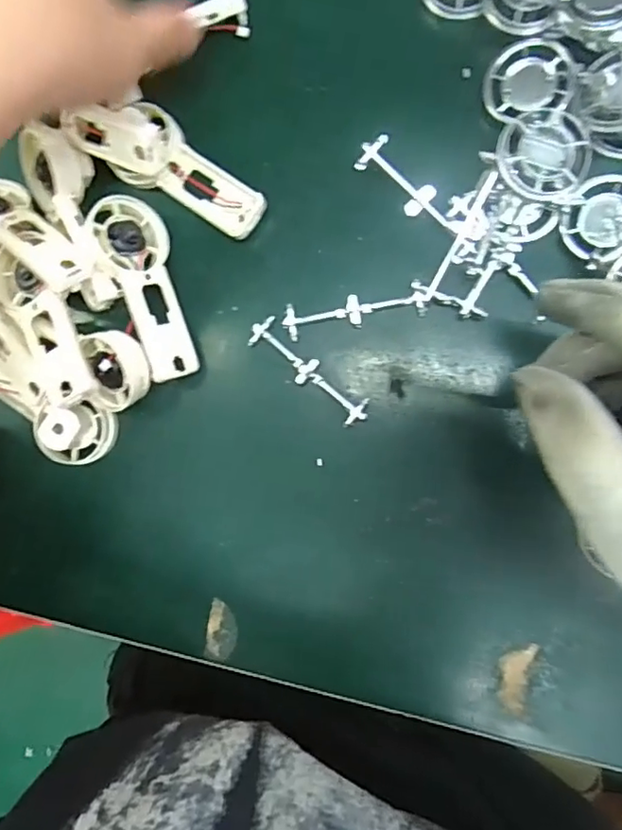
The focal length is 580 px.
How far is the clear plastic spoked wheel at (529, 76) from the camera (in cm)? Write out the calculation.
Endpoints: (483, 80), (576, 80)
Real size ≈ 4.3 cm
Size in the image = 576 − 483 = 93 px
Depth = focal length × real size ÷ size in the image = 580 × 4.3 ÷ 93 = 26.8 cm
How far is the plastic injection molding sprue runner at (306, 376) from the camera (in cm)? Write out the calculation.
Endpoints: (254, 324), (363, 421)
Real size ≈ 7.3 cm
Size in the image = √((363 − 254)² + (421 − 324)²) = 146 px
Depth = focal length × real size ÷ size in the image = 580 × 7.3 ÷ 146 = 29.0 cm
